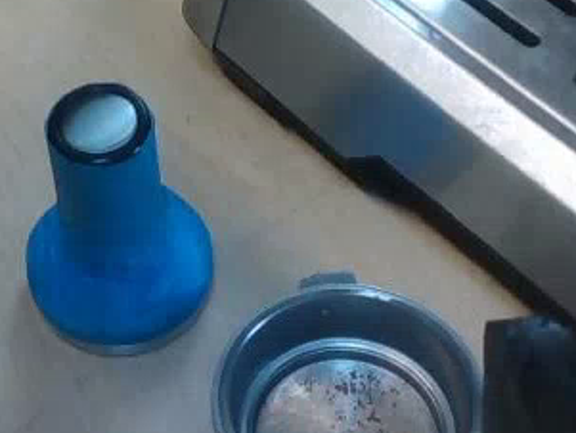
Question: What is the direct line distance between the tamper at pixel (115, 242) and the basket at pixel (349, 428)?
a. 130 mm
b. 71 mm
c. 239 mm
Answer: b

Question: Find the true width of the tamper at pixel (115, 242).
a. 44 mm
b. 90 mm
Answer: a

